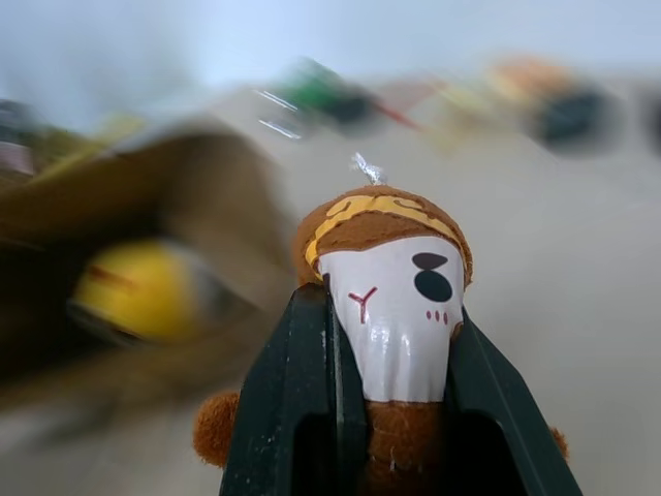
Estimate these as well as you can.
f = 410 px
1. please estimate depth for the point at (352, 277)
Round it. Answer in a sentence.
The point at (352, 277) sits 0.07 metres from the camera.
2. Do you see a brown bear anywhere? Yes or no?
yes
